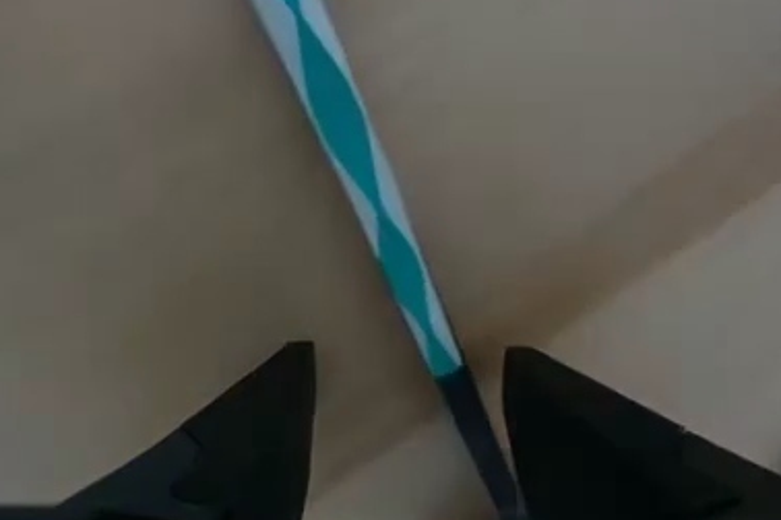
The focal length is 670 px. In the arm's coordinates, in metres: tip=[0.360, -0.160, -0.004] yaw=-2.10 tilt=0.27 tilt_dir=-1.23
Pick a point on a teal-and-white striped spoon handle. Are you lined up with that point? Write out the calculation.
Teal-and-white striped spoon handle: at (321, 114)
Spot straight below the gripper: (415, 378)
Offset right in the picture: about -0.015 m
Offset up in the picture: about 0.042 m
Picture right, in the arm's axes = (cos(yaw), sin(yaw)) = (cos(-2.10), sin(-2.10)) = (-0.505, -0.863)
Picture up, in the arm's axes = (-sin(yaw), cos(yaw)) = (0.863, -0.505)
Move = offset right * picture right + offset up * picture up = -0.015 * (-0.505, -0.863) + 0.042 * (0.863, -0.505) = (0.044, -0.008) m
Target = tip + move = (0.360, -0.160) + (0.044, -0.008) = (0.404, -0.168) m
Length of the move = sqrt(0.044^2 + (-0.008)^2) = 0.045 m
Lined up (within 0.02 m)? 0.045 >= 0.02, so no
